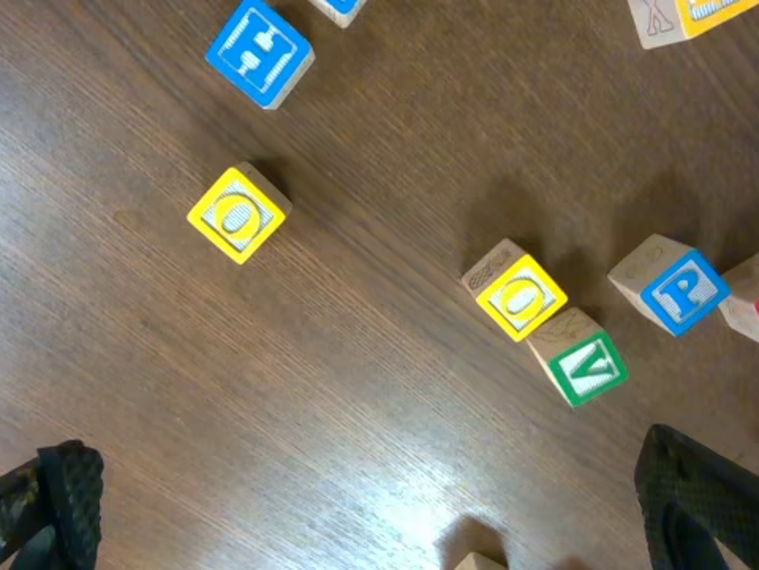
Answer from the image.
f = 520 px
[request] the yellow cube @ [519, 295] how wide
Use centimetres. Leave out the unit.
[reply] 4.0
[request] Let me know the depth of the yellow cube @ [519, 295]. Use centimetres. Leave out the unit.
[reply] 22.5
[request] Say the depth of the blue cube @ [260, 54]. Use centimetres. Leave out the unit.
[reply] 19.4
